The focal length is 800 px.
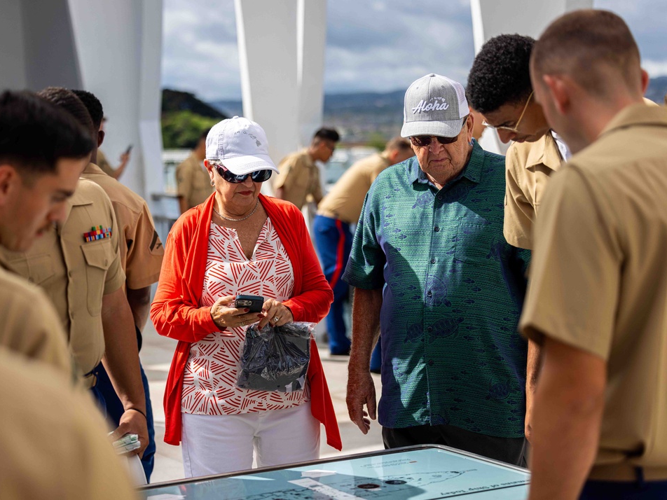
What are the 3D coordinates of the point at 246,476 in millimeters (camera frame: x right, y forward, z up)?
(-235, 2173, -616)

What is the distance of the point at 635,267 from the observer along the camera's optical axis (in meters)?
1.36

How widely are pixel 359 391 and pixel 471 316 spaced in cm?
54

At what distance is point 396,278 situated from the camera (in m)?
2.90

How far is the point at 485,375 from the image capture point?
2770 millimetres

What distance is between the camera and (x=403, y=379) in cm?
288

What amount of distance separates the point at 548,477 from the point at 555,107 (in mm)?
677

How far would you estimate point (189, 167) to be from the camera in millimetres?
9154

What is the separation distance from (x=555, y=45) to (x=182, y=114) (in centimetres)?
6426

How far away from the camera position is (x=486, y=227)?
2777mm

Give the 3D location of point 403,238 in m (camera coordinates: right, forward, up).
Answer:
(0.25, 2.90, 0.04)

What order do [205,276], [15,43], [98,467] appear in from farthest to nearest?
[15,43]
[205,276]
[98,467]

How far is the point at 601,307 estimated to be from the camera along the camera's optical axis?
1342mm

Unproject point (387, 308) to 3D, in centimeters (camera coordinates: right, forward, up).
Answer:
(20, 294, -22)

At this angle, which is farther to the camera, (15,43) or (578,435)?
(15,43)

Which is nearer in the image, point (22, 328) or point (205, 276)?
point (22, 328)

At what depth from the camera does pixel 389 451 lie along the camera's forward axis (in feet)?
7.85

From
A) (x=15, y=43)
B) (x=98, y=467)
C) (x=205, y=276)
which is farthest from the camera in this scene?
(x=15, y=43)

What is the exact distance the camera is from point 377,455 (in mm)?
2363

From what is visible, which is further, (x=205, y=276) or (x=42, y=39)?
(x=42, y=39)

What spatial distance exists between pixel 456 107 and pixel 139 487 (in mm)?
1642

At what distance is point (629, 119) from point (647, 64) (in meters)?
0.97

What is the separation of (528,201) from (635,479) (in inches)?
48.8
